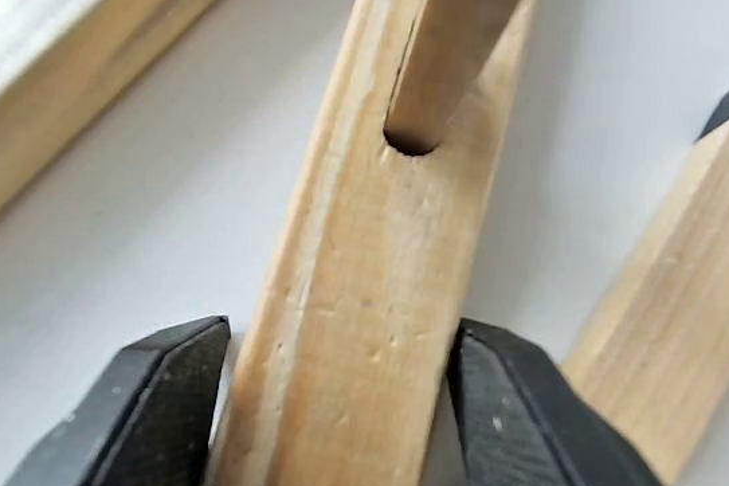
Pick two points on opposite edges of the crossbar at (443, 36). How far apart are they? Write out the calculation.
Physical size ~ 1.2 cm
Endpoints: (415, 21), (486, 61)
Size in the image = sqrt((486 - 415)**2 + (61 - 21)**2) = 81 px
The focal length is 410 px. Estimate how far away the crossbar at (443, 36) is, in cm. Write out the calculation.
Depth = focal length * physical size / size in the image = 410 * 1.2 / 81 = 6.1 cm
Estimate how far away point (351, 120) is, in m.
0.086
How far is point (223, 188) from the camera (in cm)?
10.7
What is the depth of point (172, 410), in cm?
6.9
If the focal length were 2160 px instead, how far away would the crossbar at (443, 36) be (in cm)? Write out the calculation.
Depth = focal length * physical size / size in the image = 2160 * 1.2 / 81 = 32.0 cm
